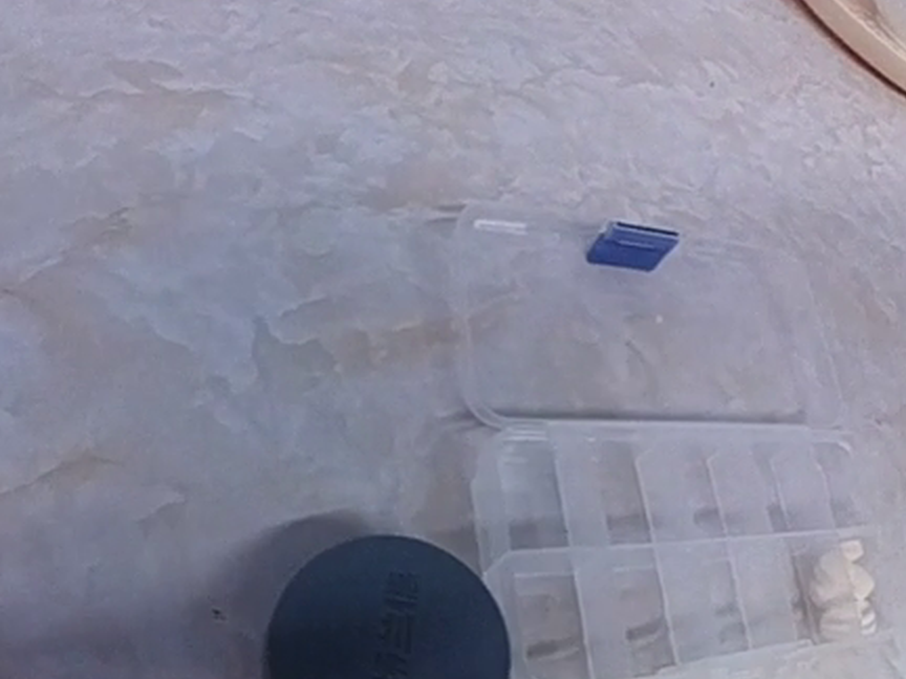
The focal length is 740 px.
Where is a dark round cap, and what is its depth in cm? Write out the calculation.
Location: (389, 656)
Edge pixels: (265, 656), (508, 656)
Apparent size = 508 - 265 = 243 px
Actual size ≈ 5.0 cm
Distance = focal length * actual size / apparent size = 740 * 5.0 / 243 = 15.2 cm
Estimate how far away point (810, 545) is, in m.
0.208
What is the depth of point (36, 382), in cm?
16.9
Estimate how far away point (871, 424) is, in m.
0.239
